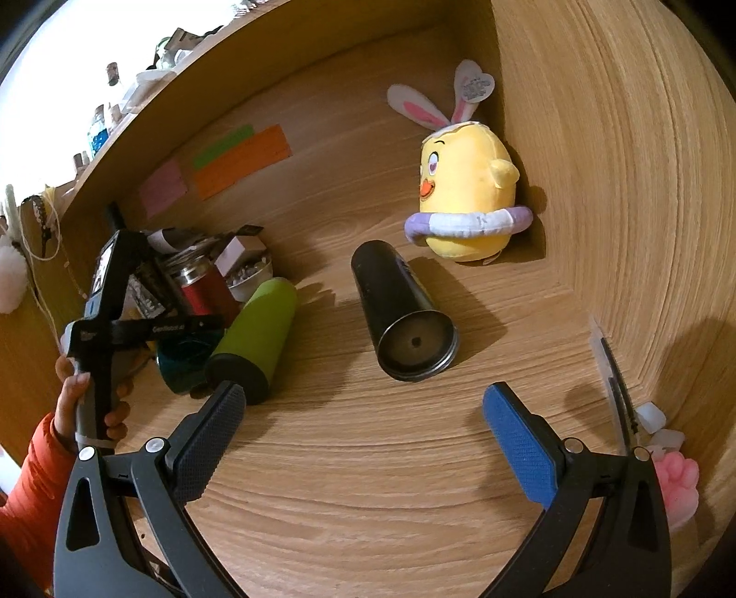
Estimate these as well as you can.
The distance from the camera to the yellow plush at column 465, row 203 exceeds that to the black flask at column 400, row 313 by 8.0 cm.
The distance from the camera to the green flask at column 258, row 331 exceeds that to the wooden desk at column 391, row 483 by 12.2 cm.
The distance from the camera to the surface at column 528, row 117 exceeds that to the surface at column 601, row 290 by 3.5 cm.
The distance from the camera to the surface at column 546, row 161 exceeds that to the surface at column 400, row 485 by 6.5 cm.
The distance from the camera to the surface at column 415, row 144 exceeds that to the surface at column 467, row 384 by 18.8 cm.
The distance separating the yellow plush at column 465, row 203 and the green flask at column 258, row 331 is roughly 25.3 cm.
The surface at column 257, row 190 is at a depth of 45.9 cm.
